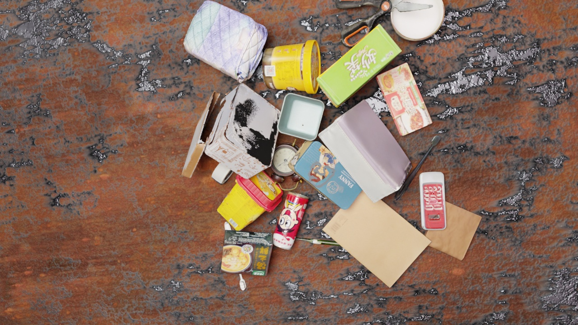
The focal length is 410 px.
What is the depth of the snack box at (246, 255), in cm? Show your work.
Edges: (222, 252), (271, 252)
Actual size across the line of sight ≈ 11.8 cm
Size in pixels = 271 − 222 = 49 px
Depth = focal length × actual size / size in pixels = 410 × 11.8 / 49 = 98.7 cm
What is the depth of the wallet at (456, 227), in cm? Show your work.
Edges: (461, 207), (441, 251)
Actual size across the line of sight ≈ 11.4 cm
Size in pixels = √((461 − 441)² + (251 − 207)²) = 48 px
Depth = focal length × actual size / size in pixels = 410 × 11.4 / 48 = 97.4 cm
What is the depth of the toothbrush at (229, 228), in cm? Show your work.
Edges: (226, 221), (244, 290)
Actual size across the line of sight ≈ 18.0 cm
Size in pixels = √((244 − 226)² + (290 − 221)²) = 71 px
Depth = focal length × actual size / size in pixels = 410 × 18.0 / 71 = 103.9 cm
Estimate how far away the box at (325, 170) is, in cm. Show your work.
Edges: (298, 149), (356, 198)
Actual size across the line of sight ≈ 17.3 cm
Size in pixels = √((356 − 298)² + (198 − 149)²) = 76 px
Depth = focal length × actual size / size in pixels = 410 × 17.3 / 76 = 93.3 cm
